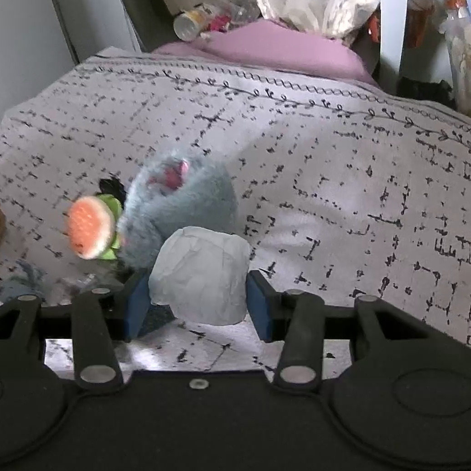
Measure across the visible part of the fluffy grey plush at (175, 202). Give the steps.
Real span ≈ 8.6 cm
Opposite edges: (118, 229), (229, 178)
Span in pixels = √((229 − 118)² + (229 − 178)²) = 122 px
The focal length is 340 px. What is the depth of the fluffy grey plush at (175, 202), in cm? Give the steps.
Distance from the camera = focal length × real span ÷ span in pixels = 340 × 8.6 ÷ 122 = 24.0 cm
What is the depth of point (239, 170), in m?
0.33
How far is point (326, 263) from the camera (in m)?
0.23
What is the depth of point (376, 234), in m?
0.24
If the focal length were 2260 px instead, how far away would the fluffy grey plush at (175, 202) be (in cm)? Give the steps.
Distance from the camera = focal length × real span ÷ span in pixels = 2260 × 8.6 ÷ 122 = 159.3 cm
